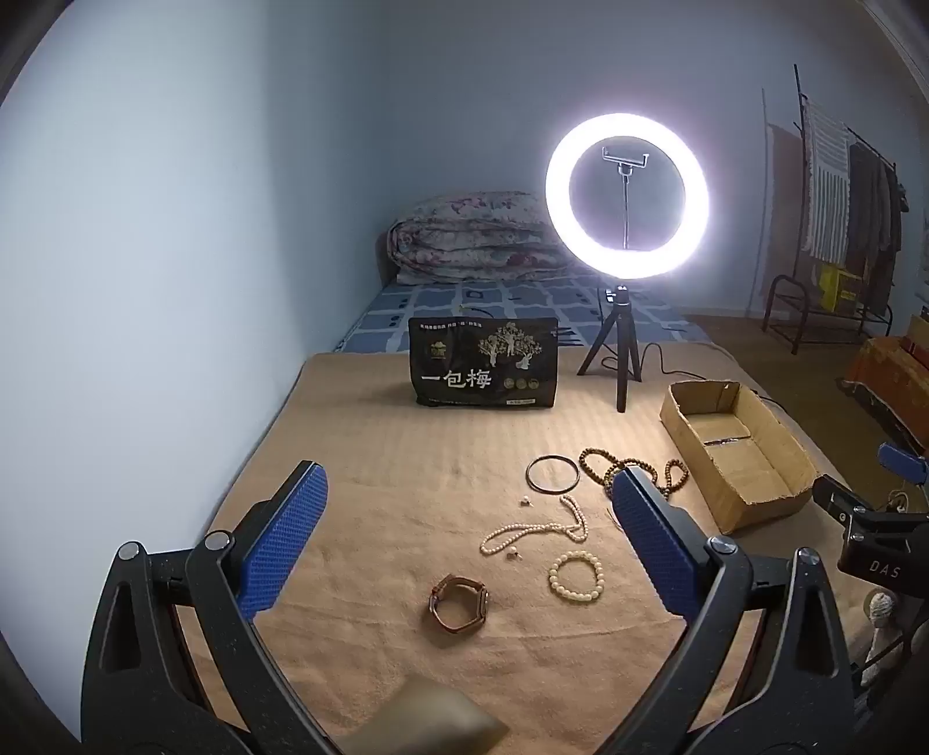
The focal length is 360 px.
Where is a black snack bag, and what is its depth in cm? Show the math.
Location: (463, 360)
Endpoints: (410, 360), (557, 362)
Apparent size = √((557 - 410)² + (362 - 360)²) = 147 px
Actual size ≈ 23.4 cm
Distance from the camera = focal length × actual size / apparent size = 360 × 23.4 / 147 = 57.3 cm
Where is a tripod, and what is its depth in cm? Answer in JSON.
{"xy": [620, 315], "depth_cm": 55.1}
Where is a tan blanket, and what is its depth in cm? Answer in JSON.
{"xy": [421, 481], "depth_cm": 44.4}
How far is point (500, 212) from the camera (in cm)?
117.2
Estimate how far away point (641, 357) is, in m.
0.715
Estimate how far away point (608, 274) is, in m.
0.520
